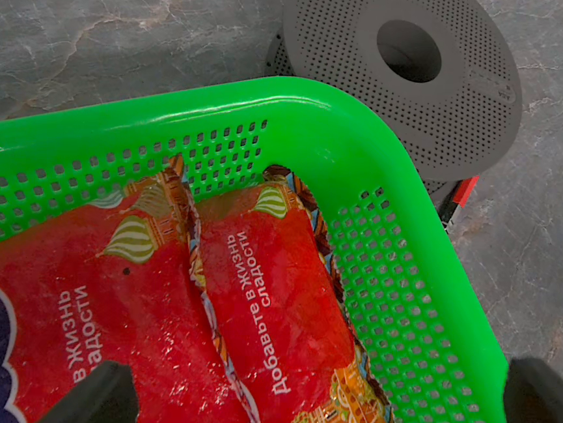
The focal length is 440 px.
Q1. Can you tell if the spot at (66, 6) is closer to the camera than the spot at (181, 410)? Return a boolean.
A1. False

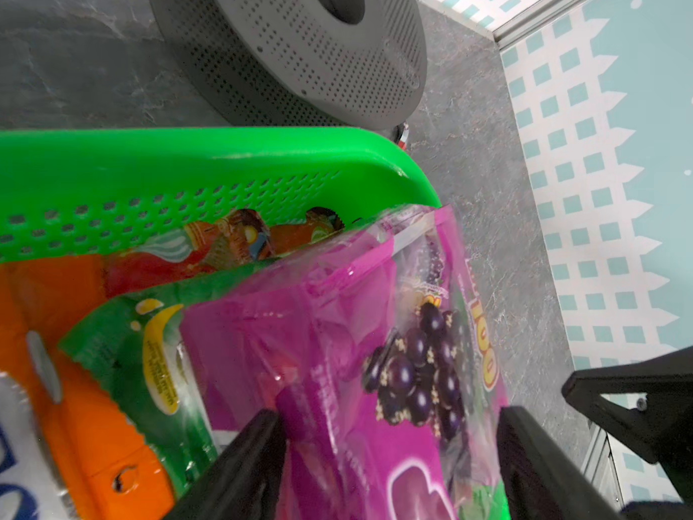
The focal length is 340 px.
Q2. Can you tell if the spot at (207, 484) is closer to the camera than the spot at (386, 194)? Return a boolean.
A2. True

